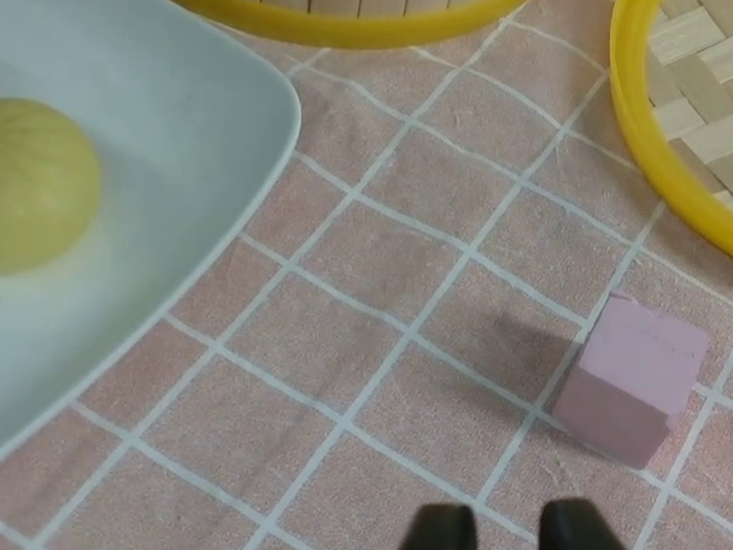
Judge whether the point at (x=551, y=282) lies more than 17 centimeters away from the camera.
yes
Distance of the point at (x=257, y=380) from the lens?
~34.4 centimeters
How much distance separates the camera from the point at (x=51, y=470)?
~31.9 centimeters
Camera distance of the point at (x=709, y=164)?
~41.3 centimeters
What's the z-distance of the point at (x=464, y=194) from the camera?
~39.6 centimeters
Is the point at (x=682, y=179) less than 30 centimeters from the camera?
no
